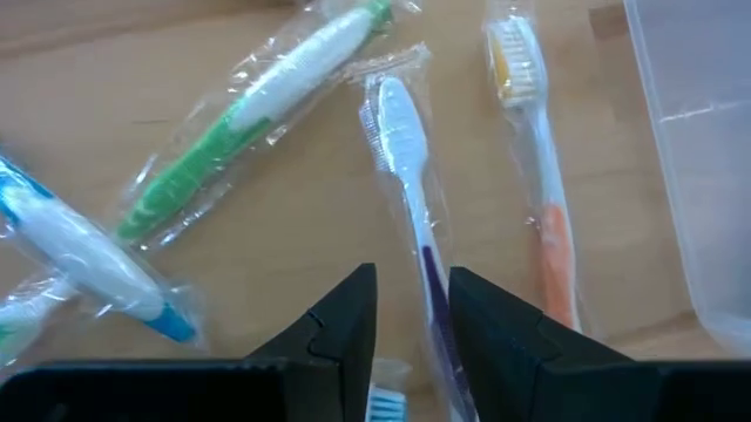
Query: How far away from the viewer does the orange brush at (540, 164) sit? Use a full sentence.
Result: The depth at the orange brush at (540, 164) is 14.6 cm.
Query: how far till the fingertips are even with the wrapped purple brush at (410, 201)
Use a full sentence.
Result: The approach depth from the fingertips to the wrapped purple brush at (410, 201) is about 3.4 cm.
Query: lateral offset of the orange brush at (540, 164) from the end effector's fingertips. Use a full sentence.
Result: In the left-right direction, the orange brush at (540, 164) is displaced from the claw by 5.2 cm right.
Query: how to center the jaws on the green brush at (254, 111)? left or right, up or down, how much
Use a full sentence.
Result: To point right at the green brush at (254, 111), I need to shift 5.3 cm left and 4.4 cm up.
Query: how far is the blue brush at (81, 253) off the gripper centerline, left or right? Use a full sentence.
Result: The left/right displacement of the blue brush at (81, 253) relative to the tool tip is 11.2 cm left.
